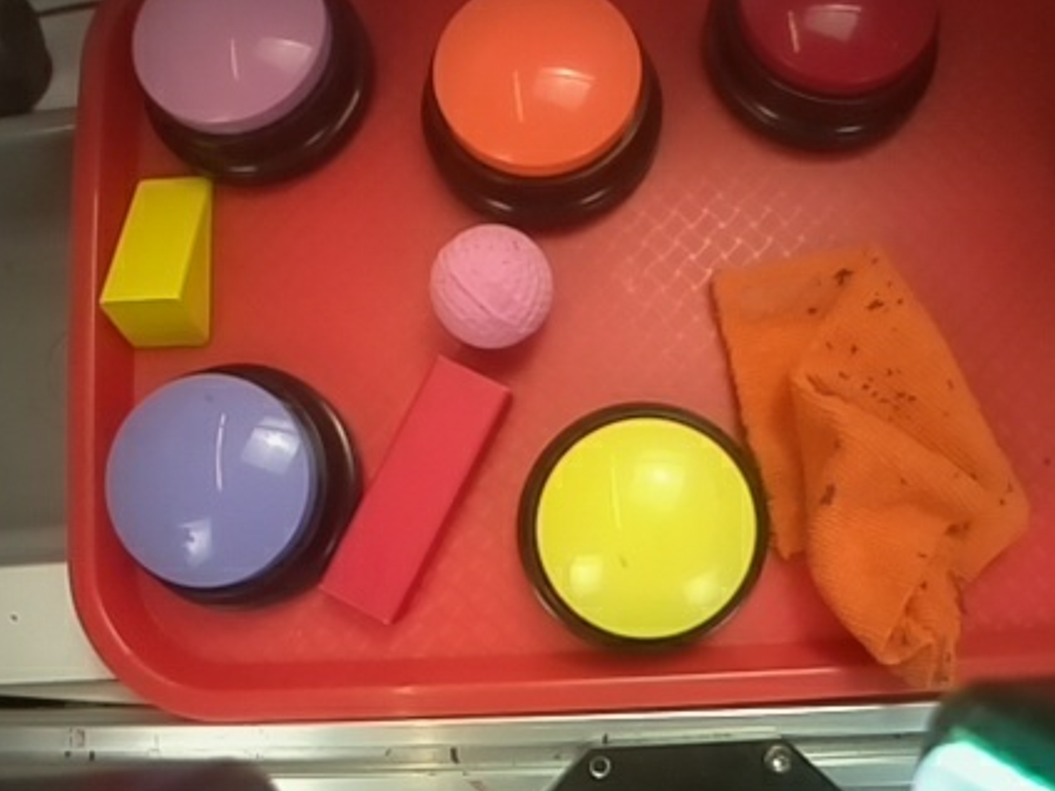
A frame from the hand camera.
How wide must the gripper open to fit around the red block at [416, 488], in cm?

Approx. 3 centimetres

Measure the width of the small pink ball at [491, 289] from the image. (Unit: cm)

Approx. 4 centimetres

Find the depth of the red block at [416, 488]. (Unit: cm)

Approx. 28 centimetres

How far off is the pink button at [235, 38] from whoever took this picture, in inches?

Approx. 10 inches

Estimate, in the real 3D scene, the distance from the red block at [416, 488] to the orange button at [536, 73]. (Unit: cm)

Approx. 14 centimetres

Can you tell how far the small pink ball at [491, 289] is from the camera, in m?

Approx. 0.26 metres

